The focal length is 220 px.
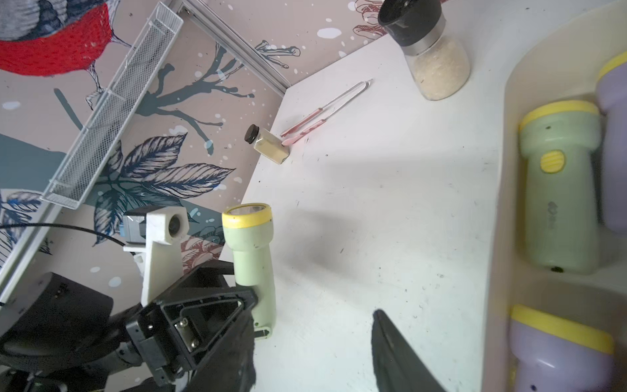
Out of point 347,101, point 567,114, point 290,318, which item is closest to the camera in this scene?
point 567,114

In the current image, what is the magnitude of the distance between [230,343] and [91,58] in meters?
0.723

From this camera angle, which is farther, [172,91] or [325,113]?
[172,91]

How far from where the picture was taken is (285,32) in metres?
0.596

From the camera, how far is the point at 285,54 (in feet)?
2.174

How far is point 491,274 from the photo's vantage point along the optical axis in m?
0.147

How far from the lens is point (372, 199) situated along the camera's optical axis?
0.331 meters

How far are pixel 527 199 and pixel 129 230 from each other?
1.134 feet

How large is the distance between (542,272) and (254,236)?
0.775ft

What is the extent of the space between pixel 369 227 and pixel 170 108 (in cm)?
60.4

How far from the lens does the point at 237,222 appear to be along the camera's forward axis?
0.623ft

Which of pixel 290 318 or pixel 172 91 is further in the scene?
pixel 172 91

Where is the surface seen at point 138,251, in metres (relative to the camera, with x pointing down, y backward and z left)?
(0.048, -0.210, 0.166)

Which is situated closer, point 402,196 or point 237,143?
point 402,196

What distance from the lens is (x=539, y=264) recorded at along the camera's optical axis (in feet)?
0.540

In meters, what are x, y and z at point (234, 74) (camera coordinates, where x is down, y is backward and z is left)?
(-0.356, -0.697, 0.247)

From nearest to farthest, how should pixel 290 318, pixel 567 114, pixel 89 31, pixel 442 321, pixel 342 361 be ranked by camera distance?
pixel 567 114 → pixel 442 321 → pixel 342 361 → pixel 290 318 → pixel 89 31

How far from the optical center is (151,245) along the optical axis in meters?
0.208

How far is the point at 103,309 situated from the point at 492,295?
1.107ft

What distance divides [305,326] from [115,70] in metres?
0.678

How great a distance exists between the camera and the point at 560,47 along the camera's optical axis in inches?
6.84

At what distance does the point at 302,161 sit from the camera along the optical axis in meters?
0.508

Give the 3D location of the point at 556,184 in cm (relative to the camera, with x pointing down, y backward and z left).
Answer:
(-0.8, -16.4, -17.8)
